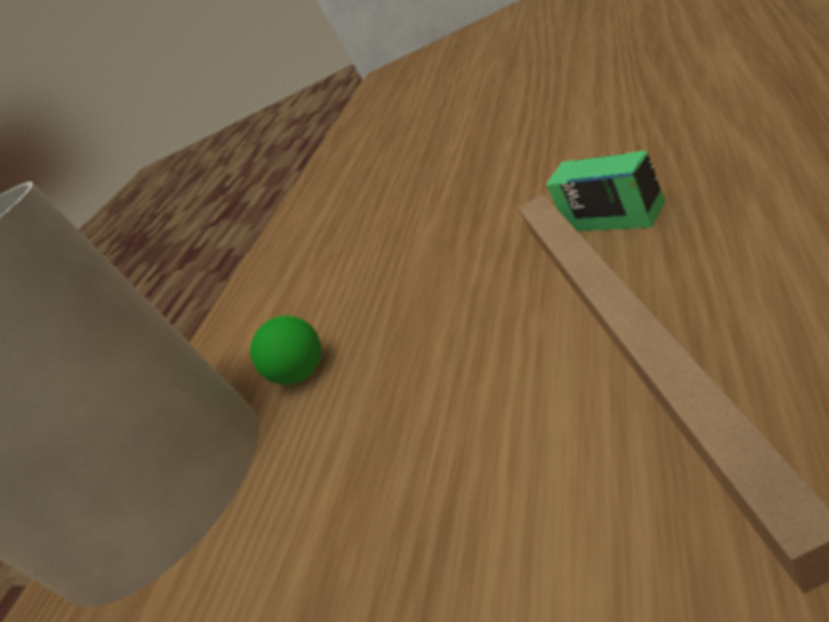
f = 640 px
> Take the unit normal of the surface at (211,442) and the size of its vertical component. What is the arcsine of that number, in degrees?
approximately 0°
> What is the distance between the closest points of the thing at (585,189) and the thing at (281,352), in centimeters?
approximately 15 cm
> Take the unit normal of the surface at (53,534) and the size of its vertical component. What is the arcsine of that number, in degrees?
approximately 0°
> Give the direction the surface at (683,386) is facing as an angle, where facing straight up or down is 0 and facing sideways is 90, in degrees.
approximately 0°
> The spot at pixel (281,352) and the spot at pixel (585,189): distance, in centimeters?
approximately 18 cm
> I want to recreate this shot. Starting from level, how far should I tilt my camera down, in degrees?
approximately 31°
